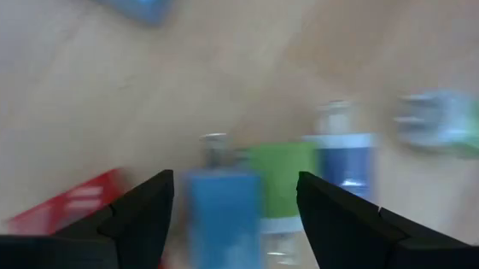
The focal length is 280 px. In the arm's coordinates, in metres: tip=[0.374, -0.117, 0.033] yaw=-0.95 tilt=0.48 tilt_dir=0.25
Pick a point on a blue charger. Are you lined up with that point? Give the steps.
Blue charger: at (223, 225)
Going straight down, the gripper lands at: (233, 182)
Offset right in the picture ≈ -0.004 m
Offset up in the picture ≈ -0.017 m
Picture right, in the arm's axes = (cos(yaw), sin(yaw)) = (cos(-0.95), sin(-0.95)) = (0.582, -0.813)
Picture up, in the arm's axes = (-sin(yaw), cos(yaw)) = (0.813, 0.582)
Move = offset right * picture right + offset up * picture up = -0.004 * (0.582, -0.813) + (-0.017) * (0.813, 0.582) = (-0.016, -0.007) m
Target = tip + move = (0.374, -0.117) + (-0.016, -0.007) = (0.358, -0.124) m
Distance to move = sqrt((-0.016)^2 + (-0.007)^2) = 0.017 m
Lined up (within 0.02 m)? 0.017 < 0.02, so yes
